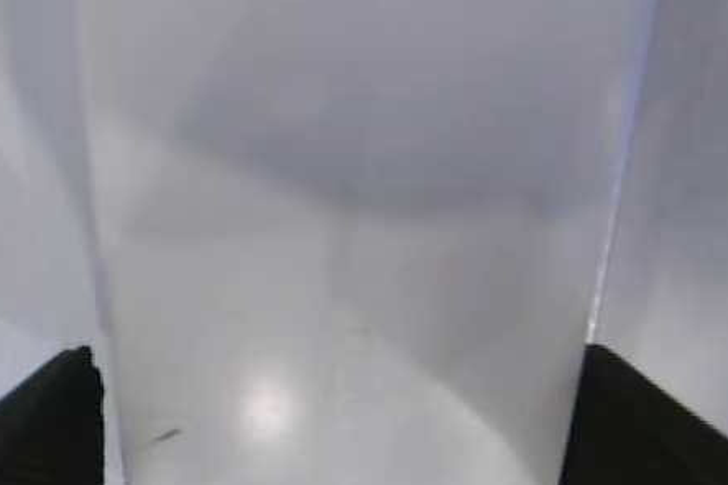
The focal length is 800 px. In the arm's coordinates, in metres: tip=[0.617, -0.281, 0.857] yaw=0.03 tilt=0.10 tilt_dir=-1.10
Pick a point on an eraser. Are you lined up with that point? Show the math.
Eraser: pixel (349, 277)
Where the gripper would land: (328, 397)
Gap right in the picture ≈ 0.003 m
Gap up in the picture ≈ 0.026 m
Picture right, in the arm's axes = (cos(yaw), sin(yaw)) = (cos(0.03), sin(0.03)) = (1.000, 0.030)
Picture up, in the arm's axes = (-sin(yaw), cos(yaw)) = (-0.030, 1.000)
Move = gap right × picture right + gap up × picture up = 0.003 × (1.000, 0.030) + 0.026 × (-0.030, 1.000) = (0.002, 0.026) m
Target = tip + move = (0.617, -0.281) + (0.002, 0.026) = (0.619, -0.255) m
Length of the move = √(0.002² + 0.026²) = 0.026 m
Lined up (within 0.02 m)? 0.026 ≥ 0.02, so no
